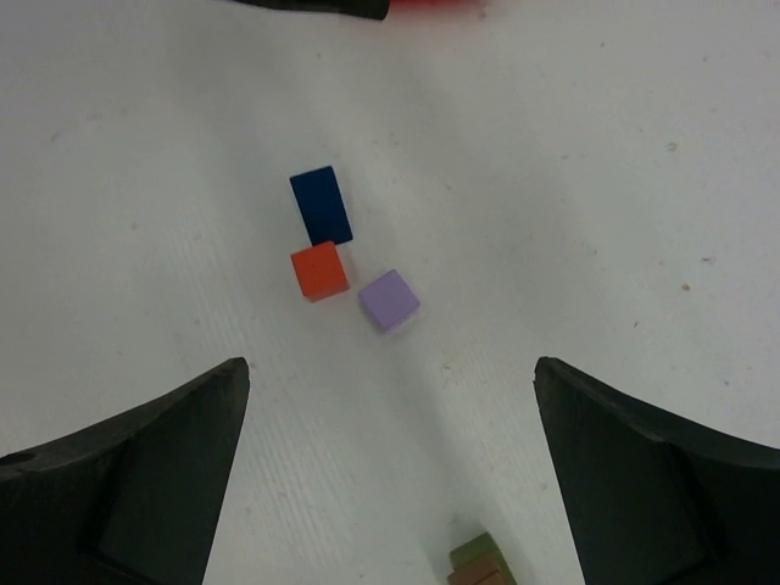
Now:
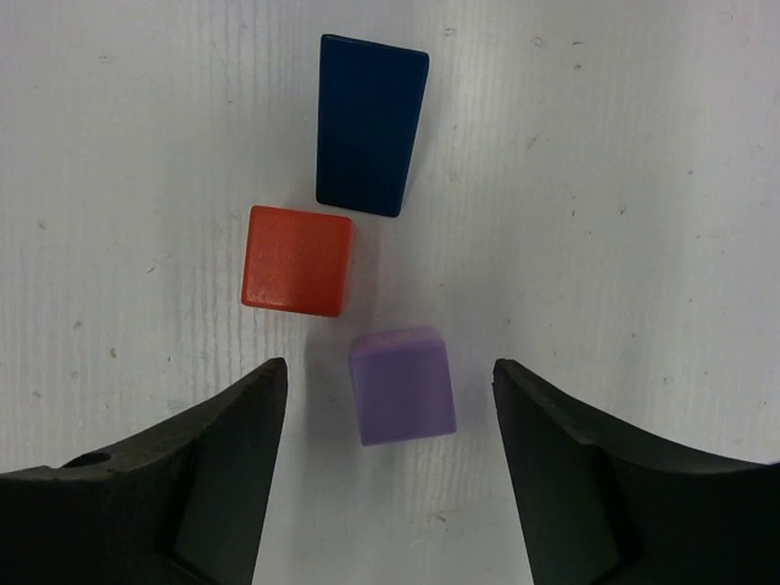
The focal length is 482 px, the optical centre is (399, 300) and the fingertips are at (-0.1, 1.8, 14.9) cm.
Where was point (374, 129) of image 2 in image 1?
[325, 205]
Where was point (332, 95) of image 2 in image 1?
[303, 199]
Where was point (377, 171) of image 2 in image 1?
[334, 222]
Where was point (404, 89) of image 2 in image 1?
[329, 182]
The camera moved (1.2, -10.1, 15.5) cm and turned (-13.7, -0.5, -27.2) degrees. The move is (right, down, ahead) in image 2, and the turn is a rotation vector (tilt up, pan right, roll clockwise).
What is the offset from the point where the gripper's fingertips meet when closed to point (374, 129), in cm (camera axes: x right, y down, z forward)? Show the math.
Same point in image 1: (325, 205)
Lens distortion: small
Corrected for the turn = (325, 205) rotated by (13.7, 0.5, 27.2) degrees = (407, 56)
Shift in y = 56 - 129 = -73 px
Pixels from centre = 56 - 300 = -244 px
Depth = (focal length · move down - pixels from centre · move ahead) / shift = (482 · (-10.1) - (-244) · 15.5) / (-73) = (-4868.2 - (-3782)) / (-73) = -1086.2 / (-73) = 14.9 cm
Right of the camera = (x - centre x) · depth / focal length = (374 - 399) · 14.9 / 482 = -0.8 cm
Down from the camera = (y - centre y) · depth / focal length = (129 - 300) · 14.9 / 482 = -5.3 cm
From the fingertips = (right, down, depth) - fingertips = (-0.8, -5.3, 14.9) - (-0.1, 1.8, 14.9) = (-0.7, -7.1, 0.0) cm
Between the fingers? no
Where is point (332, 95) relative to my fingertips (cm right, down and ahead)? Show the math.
Same point in image 1: (303, 199)
Lens distortion: small
Corrected for the turn = (303, 199) rotated by (13.7, 0.5, 27.2) degrees = (389, 38)
Shift in x = 389 - 332 = 57 px
Pixels from centre = 389 - 399 = -10 px
Depth = (focal length · move right - pixels from centre · move ahead) / shift = (482 · 1.2 - (-10) · 15.5) / 57 = (578.4 - (-155)) / 57 = 733.4 / 57 = 12.9 cm
Right of the camera = (x - centre x) · depth / focal length = (332 - 399) · 12.9 / 482 = -1.8 cm
Down from the camera = (y - centre y) · depth / focal length = (95 - 300) · 12.9 / 482 = -5.5 cm
From the fingertips = (right, down, depth) - fingertips = (-1.8, -5.5, 12.9) - (-0.1, 1.8, 14.9) = (-1.7, -7.3, -2.0) cm
Between the fingers? no
